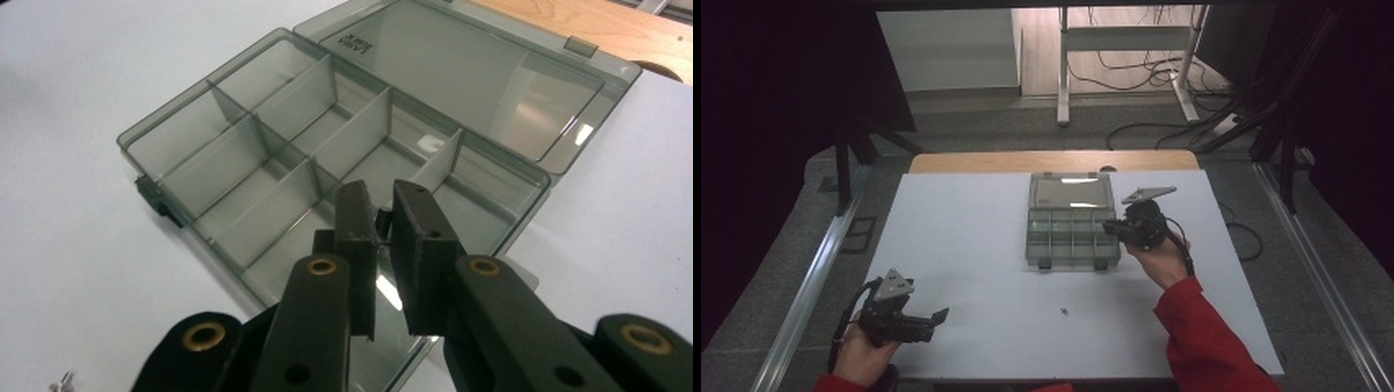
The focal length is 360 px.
Operator: How far away does pixel (597, 36) sit from the point where this was shot? Answer in a sentence.
Robot: From the viewpoint of this photo, pixel (597, 36) is 29.5 cm away.
Operator: What's the camera depth reading for the box at (245, 154)? Tell me briefly.
Robot: The camera depth at the box at (245, 154) is 21.5 cm.
Operator: quick q: pixel (209, 188) under 50 cm from the cam? Answer yes or no.
Robot: yes
Operator: Give me the direct distance from the box at (245, 154) to pixel (450, 156). Answer in a sentence.
Robot: Going straight from the box at (245, 154) to pixel (450, 156) covers 11.9 cm.
Operator: Guess how far pixel (331, 211) is from the lens. Tell me briefly.
Robot: From the lens, pixel (331, 211) is about 20.9 cm away.
Operator: What's the depth of pixel (145, 56) in this frame? Answer in a sentence.
Robot: In this image, the depth of pixel (145, 56) is roughly 30.6 cm.
Operator: Of the two, pixel (479, 126) and pixel (450, 156), which one is farther back? Answer in a sentence.
Robot: Of pixel (479, 126) and pixel (450, 156), the more distant from the viewpoint is pixel (479, 126).
